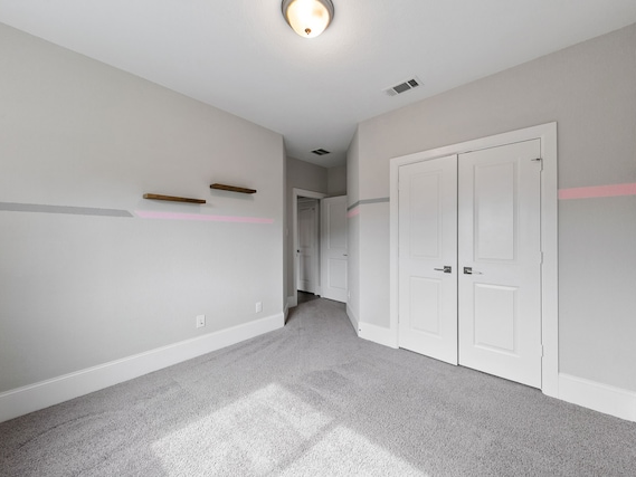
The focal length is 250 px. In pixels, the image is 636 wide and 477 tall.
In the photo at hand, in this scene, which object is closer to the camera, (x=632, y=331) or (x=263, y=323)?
(x=632, y=331)

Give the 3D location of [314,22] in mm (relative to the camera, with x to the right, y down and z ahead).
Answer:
(-15, -1356, 1597)

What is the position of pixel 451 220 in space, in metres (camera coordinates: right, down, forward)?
(1.32, -0.17, 2.44)

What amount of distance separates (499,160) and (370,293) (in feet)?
6.26

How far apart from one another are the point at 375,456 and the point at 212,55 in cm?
303

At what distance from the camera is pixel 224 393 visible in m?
2.06

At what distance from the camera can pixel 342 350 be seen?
2.81 meters

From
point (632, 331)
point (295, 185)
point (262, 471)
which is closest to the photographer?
point (262, 471)

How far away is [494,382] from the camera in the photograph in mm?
2110

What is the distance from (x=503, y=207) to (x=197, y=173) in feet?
9.87

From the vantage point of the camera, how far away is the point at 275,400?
1955mm

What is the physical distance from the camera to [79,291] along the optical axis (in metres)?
2.10

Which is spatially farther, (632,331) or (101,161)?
(101,161)

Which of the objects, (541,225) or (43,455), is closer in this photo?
(43,455)

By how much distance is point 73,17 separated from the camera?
176cm

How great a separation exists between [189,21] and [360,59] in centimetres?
127

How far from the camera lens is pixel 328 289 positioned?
16.7 ft

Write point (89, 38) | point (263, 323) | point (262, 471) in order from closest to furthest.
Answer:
1. point (262, 471)
2. point (89, 38)
3. point (263, 323)

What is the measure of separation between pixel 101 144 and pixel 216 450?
2464 mm

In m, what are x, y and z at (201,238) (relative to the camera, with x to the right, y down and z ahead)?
(-1.25, 0.00, 2.81)

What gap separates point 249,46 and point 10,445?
3.05m

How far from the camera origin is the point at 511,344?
2.12 meters

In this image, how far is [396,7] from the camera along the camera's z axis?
1.60 meters
